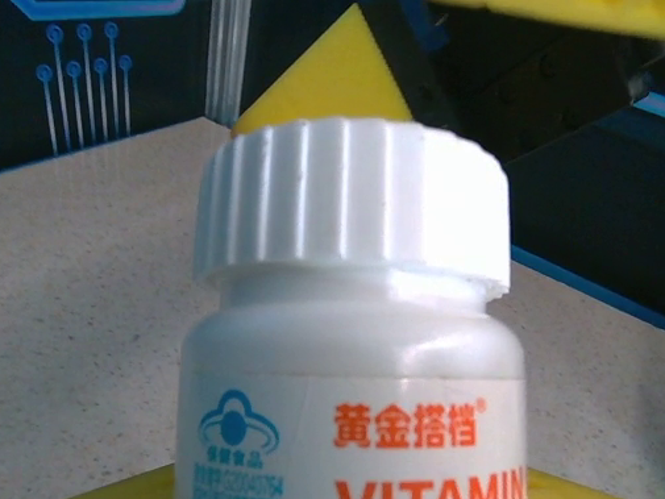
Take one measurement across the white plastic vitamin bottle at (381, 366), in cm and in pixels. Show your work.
True size ≈ 3.7 cm
Endpoints: (182, 366), (523, 366)
Size in the image = 523 - 182 = 341 px
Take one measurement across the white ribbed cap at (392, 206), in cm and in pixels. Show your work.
True size ≈ 3.6 cm
Endpoints: (200, 193), (507, 214)
Size in the image = √((507 - 200)² + (214 - 193)²) = 308 px
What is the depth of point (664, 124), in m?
0.543
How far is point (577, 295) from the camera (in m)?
0.600
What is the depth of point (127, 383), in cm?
36.9
